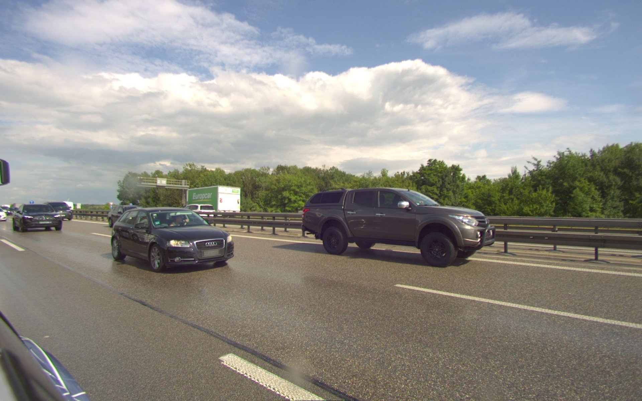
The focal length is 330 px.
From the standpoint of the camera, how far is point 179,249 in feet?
24.1

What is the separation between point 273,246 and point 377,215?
435 cm

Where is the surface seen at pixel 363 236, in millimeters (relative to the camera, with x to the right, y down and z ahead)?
(1256, 949, 8779)

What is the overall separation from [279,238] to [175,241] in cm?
694

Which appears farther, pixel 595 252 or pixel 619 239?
pixel 595 252

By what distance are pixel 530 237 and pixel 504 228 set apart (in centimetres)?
257

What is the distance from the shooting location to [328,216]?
959 cm

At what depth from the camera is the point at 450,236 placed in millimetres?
7379

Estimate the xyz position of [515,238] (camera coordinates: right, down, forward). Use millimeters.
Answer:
(5397, 1036, 9037)

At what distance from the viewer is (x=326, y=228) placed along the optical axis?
9.70 metres

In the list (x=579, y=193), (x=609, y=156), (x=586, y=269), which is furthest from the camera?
(x=609, y=156)

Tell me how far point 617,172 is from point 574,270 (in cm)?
5163

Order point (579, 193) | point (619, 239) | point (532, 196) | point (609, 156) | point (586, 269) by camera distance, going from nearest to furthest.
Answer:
point (586, 269)
point (619, 239)
point (579, 193)
point (609, 156)
point (532, 196)

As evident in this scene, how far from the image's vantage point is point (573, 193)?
134ft

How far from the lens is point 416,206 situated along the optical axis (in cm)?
800

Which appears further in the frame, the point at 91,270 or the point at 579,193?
the point at 579,193

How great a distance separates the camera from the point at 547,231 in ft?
34.4

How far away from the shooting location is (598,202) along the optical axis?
41083mm

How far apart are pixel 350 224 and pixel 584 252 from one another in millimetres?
6780

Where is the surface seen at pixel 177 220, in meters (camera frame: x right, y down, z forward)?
(-3.76, 0.56, 9.02)

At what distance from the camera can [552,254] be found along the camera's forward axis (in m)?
9.38

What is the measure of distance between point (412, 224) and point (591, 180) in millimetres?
47974

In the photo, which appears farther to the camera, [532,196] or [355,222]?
[532,196]
